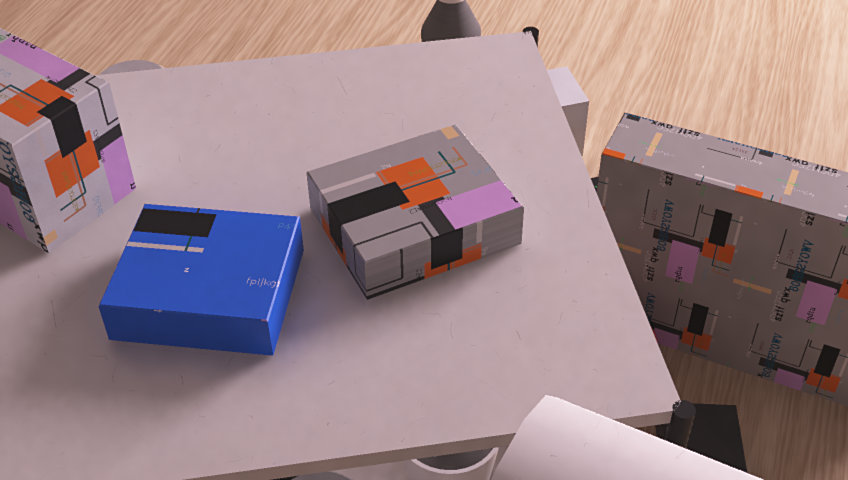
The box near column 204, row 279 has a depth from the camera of 54.1 centimetres.
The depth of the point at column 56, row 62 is 58.7 centimetres.
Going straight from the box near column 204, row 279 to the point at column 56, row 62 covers 14.8 centimetres.
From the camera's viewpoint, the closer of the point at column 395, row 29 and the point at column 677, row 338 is the point at column 677, row 338.
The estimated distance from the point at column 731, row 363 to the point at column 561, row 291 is 41.8 centimetres.
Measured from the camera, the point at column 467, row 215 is 56.9 centimetres away.
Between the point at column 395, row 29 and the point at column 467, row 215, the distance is 76.8 centimetres.
